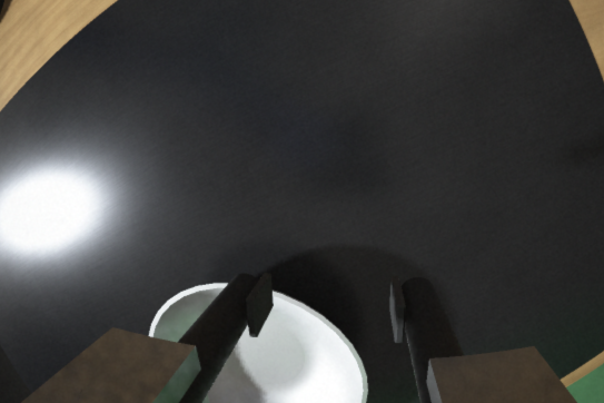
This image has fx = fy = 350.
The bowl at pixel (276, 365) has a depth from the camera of 217 mm.
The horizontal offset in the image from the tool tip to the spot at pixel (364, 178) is 11 mm to the right.
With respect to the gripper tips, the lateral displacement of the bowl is 50 mm to the left.
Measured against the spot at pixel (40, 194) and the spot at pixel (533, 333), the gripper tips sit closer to the spot at pixel (533, 333).
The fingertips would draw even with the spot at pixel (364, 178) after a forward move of 104 mm.
